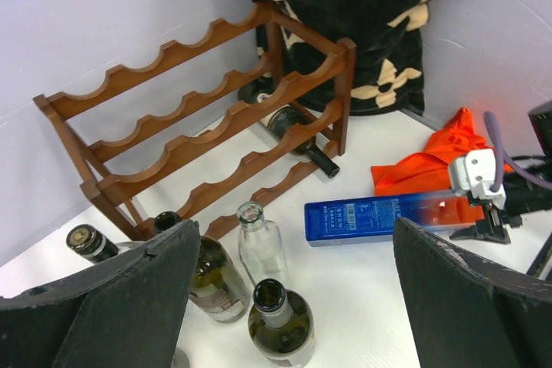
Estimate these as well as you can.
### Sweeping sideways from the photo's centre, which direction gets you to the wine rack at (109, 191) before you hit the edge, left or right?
left

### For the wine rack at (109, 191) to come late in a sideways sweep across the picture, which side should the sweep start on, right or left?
right

